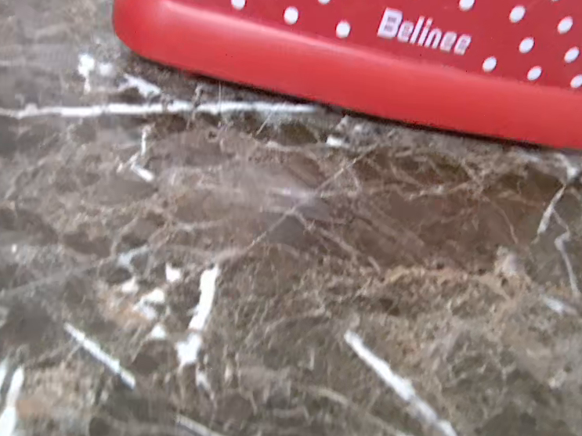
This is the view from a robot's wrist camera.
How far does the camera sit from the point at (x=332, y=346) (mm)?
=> 191 millimetres
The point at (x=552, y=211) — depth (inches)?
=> 11 inches
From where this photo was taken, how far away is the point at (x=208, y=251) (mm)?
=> 205 millimetres
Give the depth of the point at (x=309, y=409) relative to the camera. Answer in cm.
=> 17 centimetres
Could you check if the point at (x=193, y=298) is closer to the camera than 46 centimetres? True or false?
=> true
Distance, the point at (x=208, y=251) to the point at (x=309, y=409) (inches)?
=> 3 inches
